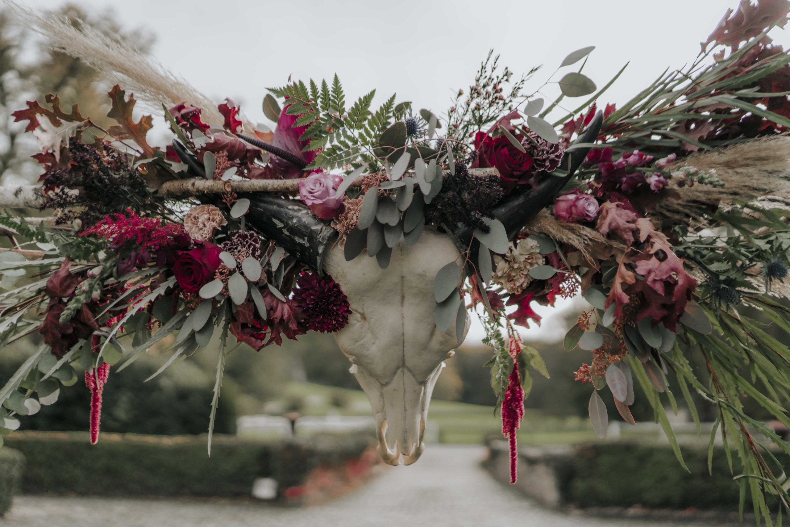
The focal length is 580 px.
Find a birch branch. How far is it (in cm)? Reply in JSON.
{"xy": [256, 184], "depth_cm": 101.3}
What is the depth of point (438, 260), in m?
0.998
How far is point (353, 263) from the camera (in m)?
1.000
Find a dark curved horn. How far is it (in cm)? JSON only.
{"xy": [277, 219], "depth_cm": 100.9}
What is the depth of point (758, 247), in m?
0.965
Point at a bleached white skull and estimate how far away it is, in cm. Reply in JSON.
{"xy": [392, 294], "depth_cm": 102.0}
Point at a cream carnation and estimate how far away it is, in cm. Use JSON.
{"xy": [517, 265], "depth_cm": 101.8}
